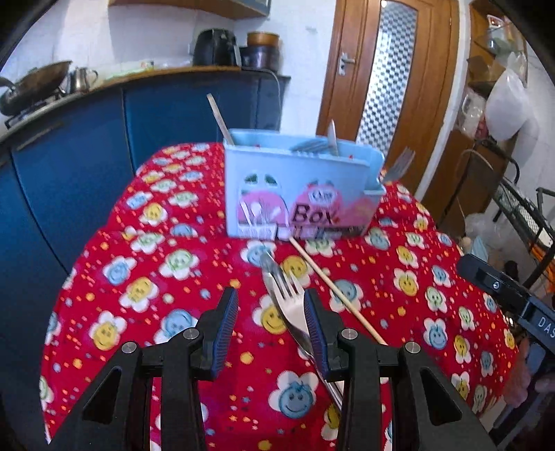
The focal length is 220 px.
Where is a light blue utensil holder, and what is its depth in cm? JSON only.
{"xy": [280, 193], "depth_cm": 20.9}
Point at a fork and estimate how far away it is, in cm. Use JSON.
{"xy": [401, 165], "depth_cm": 22.8}
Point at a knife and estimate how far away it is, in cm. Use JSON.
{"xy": [270, 268], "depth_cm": 21.1}
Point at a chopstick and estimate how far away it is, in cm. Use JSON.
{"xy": [326, 279], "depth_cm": 20.8}
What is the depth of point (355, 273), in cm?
22.1
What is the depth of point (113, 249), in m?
0.21
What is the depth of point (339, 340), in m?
0.07
